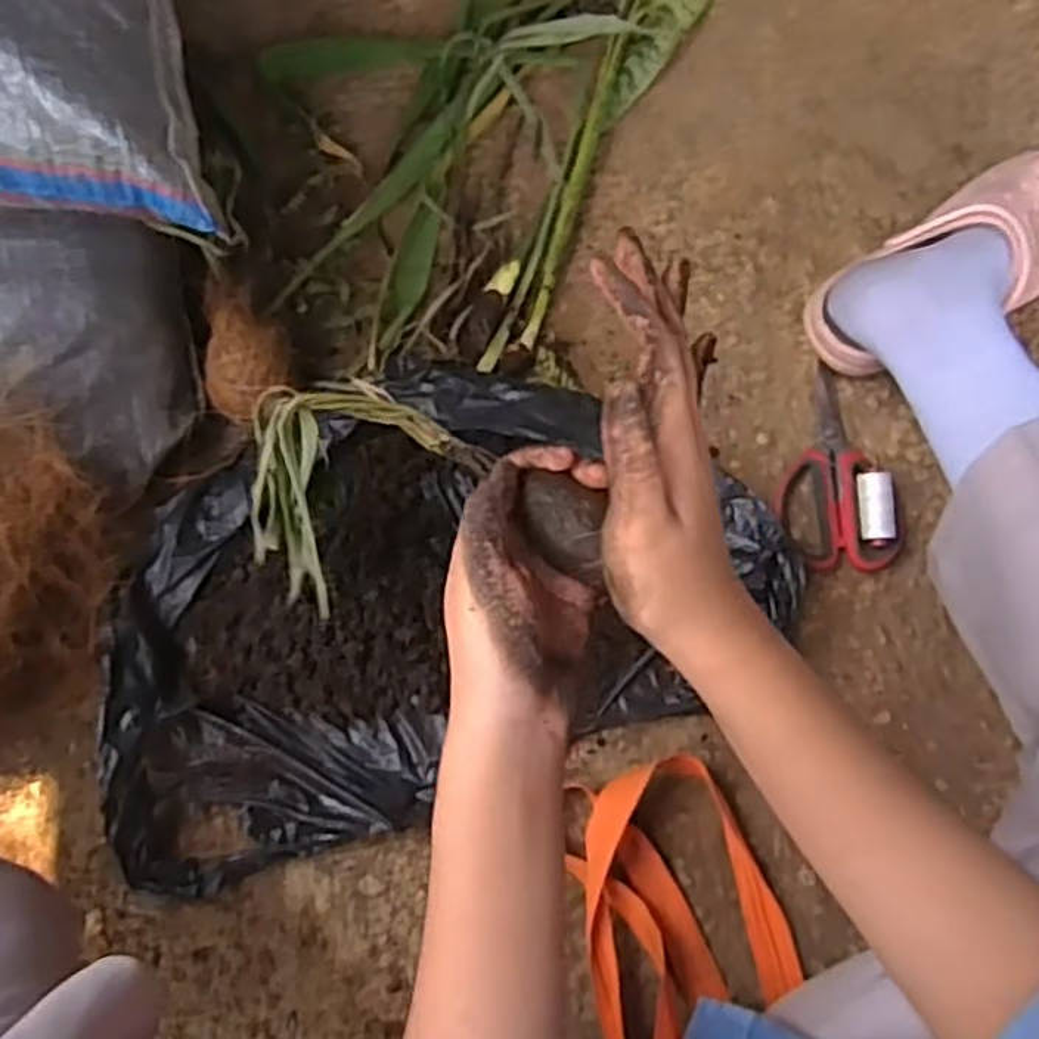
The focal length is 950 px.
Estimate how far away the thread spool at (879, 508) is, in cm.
71.8
